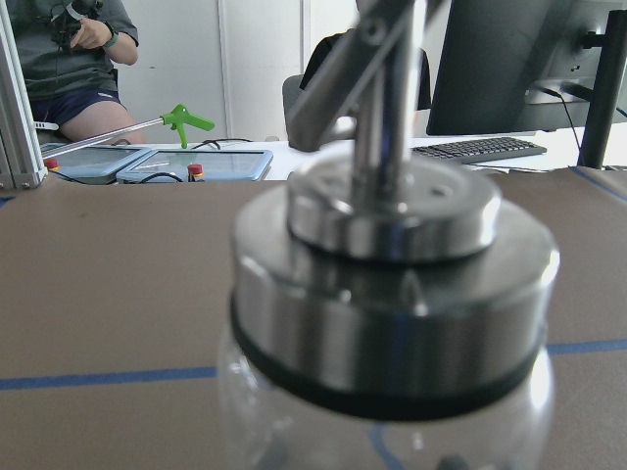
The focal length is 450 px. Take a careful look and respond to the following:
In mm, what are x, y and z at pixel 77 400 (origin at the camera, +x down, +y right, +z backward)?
(101, -142, -272)

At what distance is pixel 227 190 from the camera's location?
62.5 centimetres

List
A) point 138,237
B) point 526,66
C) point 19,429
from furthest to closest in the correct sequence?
point 526,66
point 138,237
point 19,429

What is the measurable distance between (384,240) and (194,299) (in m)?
0.22

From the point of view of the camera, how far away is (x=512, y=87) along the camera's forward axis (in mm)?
776

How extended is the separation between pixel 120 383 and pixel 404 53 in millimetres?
253

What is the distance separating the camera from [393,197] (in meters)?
0.22

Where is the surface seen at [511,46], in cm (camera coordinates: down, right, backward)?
(-30.4, 32.0, -73.4)

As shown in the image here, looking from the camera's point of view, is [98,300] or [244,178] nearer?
[98,300]

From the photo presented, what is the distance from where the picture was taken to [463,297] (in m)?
0.21

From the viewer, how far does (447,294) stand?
0.675ft

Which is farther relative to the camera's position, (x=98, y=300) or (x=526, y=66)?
(x=526, y=66)

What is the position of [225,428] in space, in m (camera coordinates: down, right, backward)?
(0.110, -0.050, -0.254)

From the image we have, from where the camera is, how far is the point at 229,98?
7.985ft

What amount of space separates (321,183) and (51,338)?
0.782 feet

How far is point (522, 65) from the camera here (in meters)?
0.76

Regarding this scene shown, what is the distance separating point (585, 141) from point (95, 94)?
4.717ft

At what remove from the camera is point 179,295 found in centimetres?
38.1

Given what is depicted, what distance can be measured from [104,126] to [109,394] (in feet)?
4.46

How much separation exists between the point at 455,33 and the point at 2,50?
0.61 meters

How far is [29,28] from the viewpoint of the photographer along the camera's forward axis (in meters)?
1.47

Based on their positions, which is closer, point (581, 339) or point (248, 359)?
point (248, 359)

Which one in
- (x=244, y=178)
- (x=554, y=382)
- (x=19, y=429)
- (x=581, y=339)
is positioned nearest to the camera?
(x=19, y=429)
